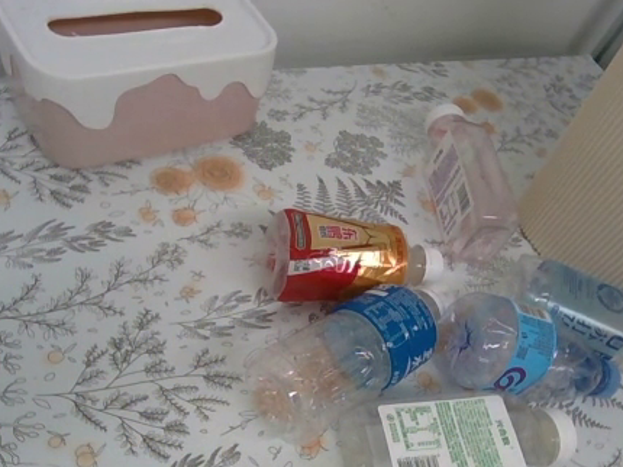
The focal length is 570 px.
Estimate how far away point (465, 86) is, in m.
0.672
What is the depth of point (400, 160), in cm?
55.8
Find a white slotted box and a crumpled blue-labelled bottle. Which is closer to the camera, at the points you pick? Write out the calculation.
White slotted box: at (128, 47), depth: about 39.7 cm
Crumpled blue-labelled bottle: at (351, 351), depth: about 35.1 cm
Compare the depths: 35.1 < 39.7
Closer: crumpled blue-labelled bottle
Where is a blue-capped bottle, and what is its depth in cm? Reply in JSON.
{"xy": [604, 321], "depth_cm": 44.1}
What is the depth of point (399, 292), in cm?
38.5
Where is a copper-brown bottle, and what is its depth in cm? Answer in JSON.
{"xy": [342, 254], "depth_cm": 39.4}
